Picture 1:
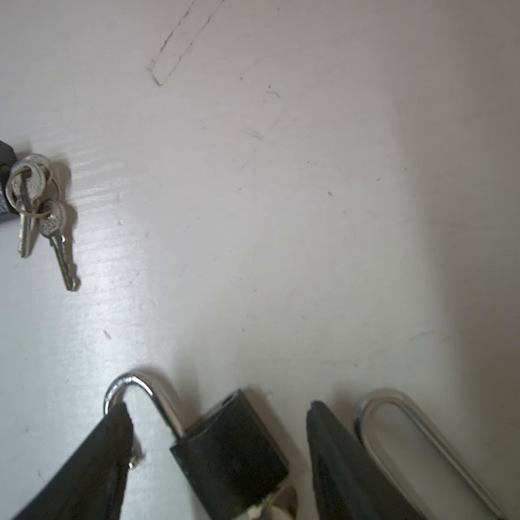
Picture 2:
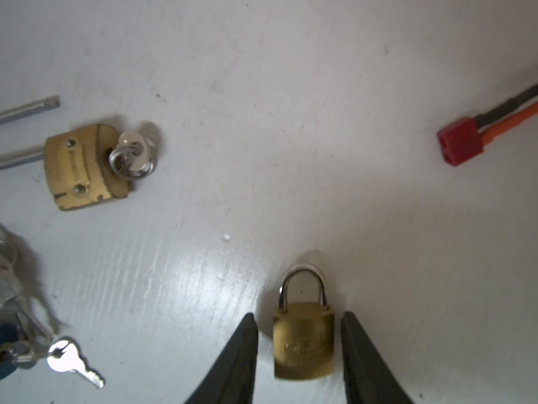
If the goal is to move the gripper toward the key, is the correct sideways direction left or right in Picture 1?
Left.

